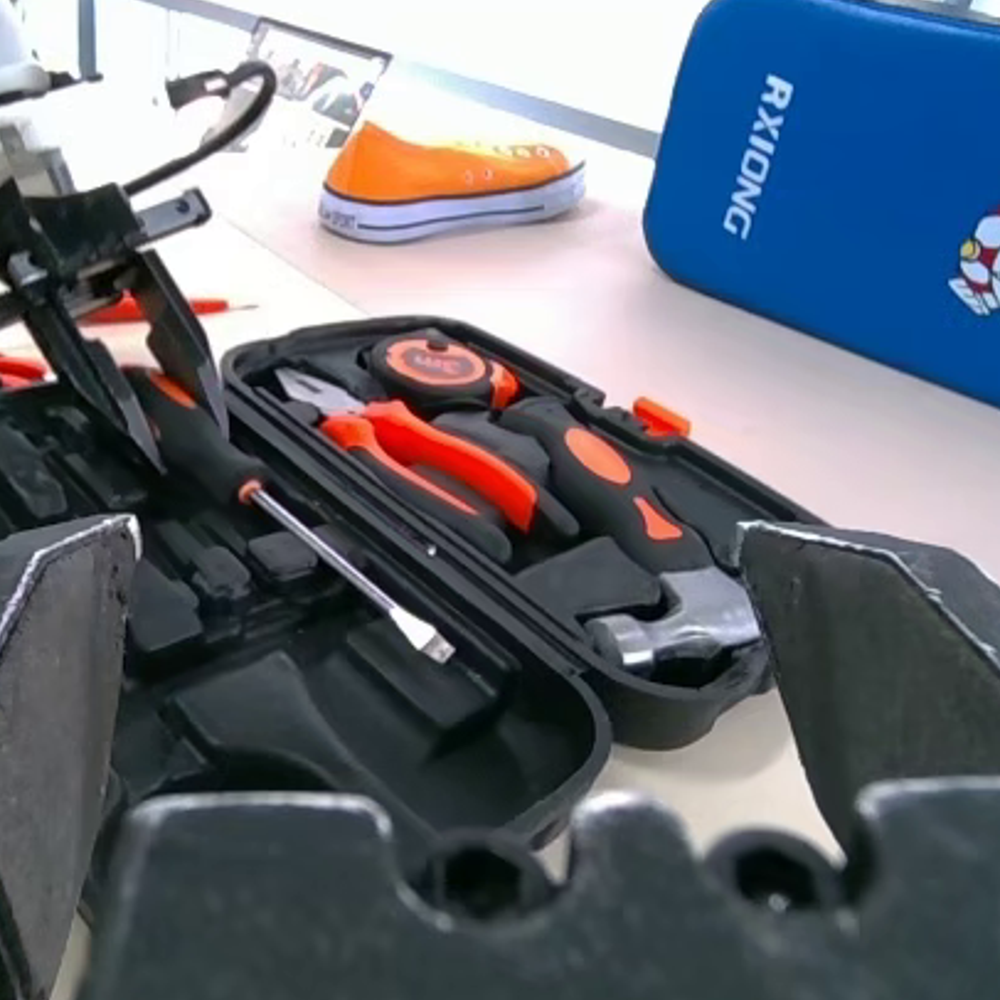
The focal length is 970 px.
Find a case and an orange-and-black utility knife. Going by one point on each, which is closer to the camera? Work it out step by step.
Case: at (915, 181), depth ≈ 57.3 cm
Orange-and-black utility knife: at (383, 437), depth ≈ 40.2 cm
Comparison: 40.2 < 57.3
Closer: orange-and-black utility knife
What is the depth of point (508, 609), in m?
0.305
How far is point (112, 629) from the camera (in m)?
0.096
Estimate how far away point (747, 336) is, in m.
0.621
